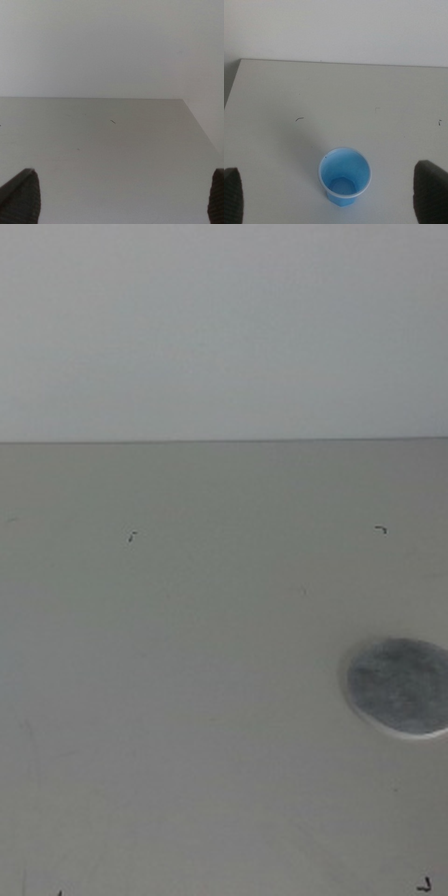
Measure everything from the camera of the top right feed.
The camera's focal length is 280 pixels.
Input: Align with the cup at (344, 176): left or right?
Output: Right
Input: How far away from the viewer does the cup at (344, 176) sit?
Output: ~0.457m
